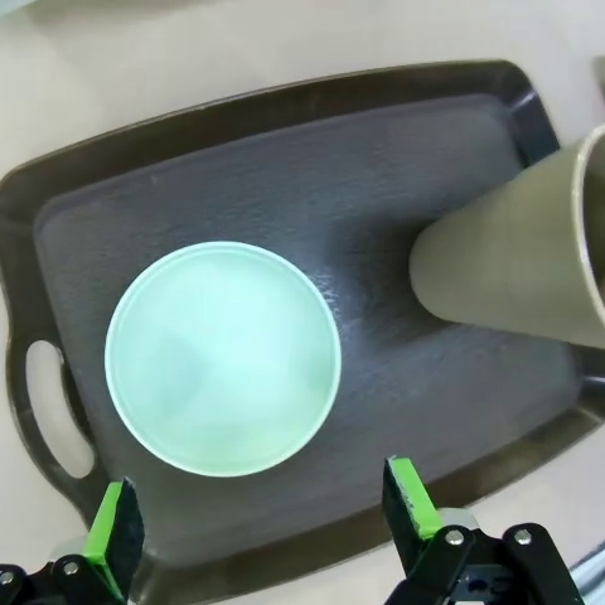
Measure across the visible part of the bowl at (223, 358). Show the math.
Real size ≈ 12.9 cm
Edges: (223, 241), (223, 477)
Size in pixels = 477 - 241 = 236 px
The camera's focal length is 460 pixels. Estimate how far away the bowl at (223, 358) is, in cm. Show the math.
Distance = focal length × real size / size in pixels = 460 × 12.9 / 236 = 25.1 cm
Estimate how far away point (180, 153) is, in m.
0.266
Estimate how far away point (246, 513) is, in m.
0.274
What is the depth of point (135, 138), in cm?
25.6
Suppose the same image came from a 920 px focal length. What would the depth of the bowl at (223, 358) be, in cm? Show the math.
Distance = focal length × real size / size in pixels = 920 × 12.9 / 236 = 50.3 cm
